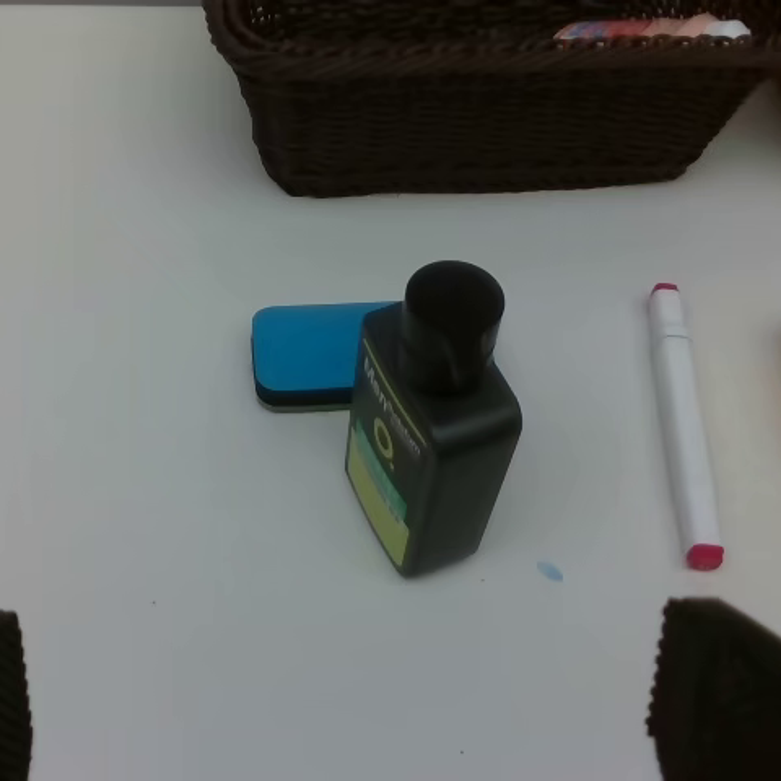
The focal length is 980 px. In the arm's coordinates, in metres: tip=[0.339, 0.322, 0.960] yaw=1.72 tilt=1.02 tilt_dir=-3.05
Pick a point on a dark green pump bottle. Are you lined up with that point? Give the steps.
Dark green pump bottle: at (431, 438)
Spot straight below the gripper: below the image
Offset right in the image ≈ 0.051 m
Offset up in the image ≈ 0.127 m
Image right, in the arm's axes = (cos(yaw), sin(yaw)) = (cos(1.72), sin(1.72)) = (-0.149, 0.989)
Image up, in the arm's axes = (-sin(yaw), cos(yaw)) = (-0.989, -0.149)
Move = offset right × image right + offset up × image up = 0.051 × (-0.149, 0.989) + 0.127 × (-0.989, -0.149) = (-0.133, 0.032) m
New position = tip + move = (0.339, 0.322) + (-0.133, 0.032) = (0.206, 0.354) m
Distance to move = √((-0.133)² + 0.032²) = 0.137 m
Lined up (within 0.02 m)? 0.137 ≥ 0.02, so no
